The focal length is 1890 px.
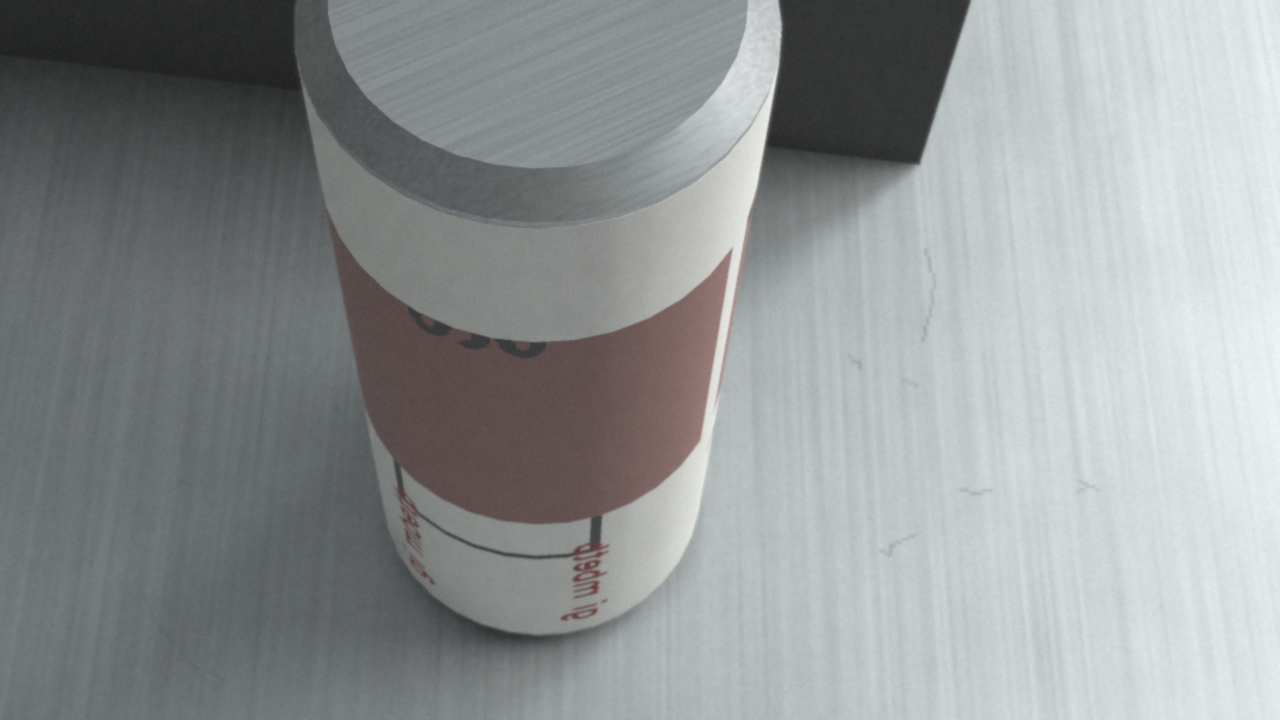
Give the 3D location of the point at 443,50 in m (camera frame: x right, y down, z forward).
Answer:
(-0.021, -0.032, 0.198)

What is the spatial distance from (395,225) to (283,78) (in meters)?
0.162

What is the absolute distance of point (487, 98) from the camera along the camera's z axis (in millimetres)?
196

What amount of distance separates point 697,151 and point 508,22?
0.97 inches

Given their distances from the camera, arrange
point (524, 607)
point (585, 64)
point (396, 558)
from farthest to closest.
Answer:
point (396, 558) > point (524, 607) > point (585, 64)

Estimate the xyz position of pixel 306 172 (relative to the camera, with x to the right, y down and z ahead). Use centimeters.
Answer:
(-6.2, -3.5, 34.9)

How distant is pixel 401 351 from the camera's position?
0.231 metres

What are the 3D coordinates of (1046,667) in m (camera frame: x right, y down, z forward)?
(0.067, 0.051, 0.310)

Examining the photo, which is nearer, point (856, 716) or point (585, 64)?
point (585, 64)

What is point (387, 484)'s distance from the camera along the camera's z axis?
11.16 inches

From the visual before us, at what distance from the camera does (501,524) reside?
10.44 inches

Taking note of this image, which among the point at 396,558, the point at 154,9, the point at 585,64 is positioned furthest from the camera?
the point at 154,9

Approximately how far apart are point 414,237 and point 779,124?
15.8cm

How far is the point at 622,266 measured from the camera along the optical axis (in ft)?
0.672

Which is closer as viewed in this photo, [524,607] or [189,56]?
[524,607]

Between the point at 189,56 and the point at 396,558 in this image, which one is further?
the point at 189,56

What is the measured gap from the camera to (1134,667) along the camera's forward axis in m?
0.311

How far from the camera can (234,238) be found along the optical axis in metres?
0.342

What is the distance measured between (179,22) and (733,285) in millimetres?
151

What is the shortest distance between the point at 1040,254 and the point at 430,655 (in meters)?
0.133

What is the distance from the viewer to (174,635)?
0.307m

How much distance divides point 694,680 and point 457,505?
0.063 metres

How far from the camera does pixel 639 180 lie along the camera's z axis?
0.194m
